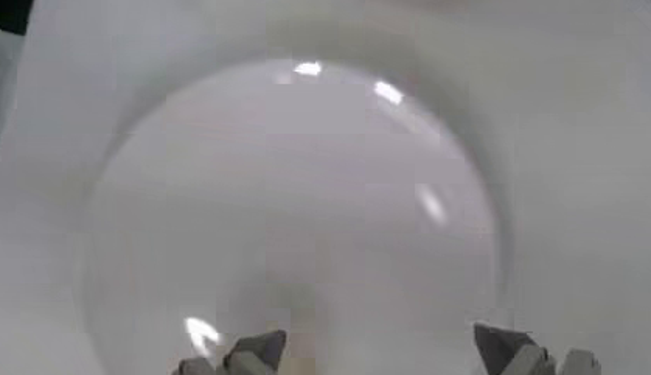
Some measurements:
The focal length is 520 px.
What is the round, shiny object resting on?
A pale, flat surface

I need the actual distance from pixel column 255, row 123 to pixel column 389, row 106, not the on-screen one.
0.105 metres.

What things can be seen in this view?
A round glossy dish, a pale surface, gripper fingers

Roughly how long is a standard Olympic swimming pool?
50 metres

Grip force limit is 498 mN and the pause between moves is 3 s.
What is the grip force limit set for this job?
The grip force limit is 498 mN.

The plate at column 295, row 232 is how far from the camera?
0.410 metres.

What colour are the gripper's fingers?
The gripper's fingers are dark grey.

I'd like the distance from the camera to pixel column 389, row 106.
0.411 metres.

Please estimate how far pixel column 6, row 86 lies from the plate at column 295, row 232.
0.789 metres.

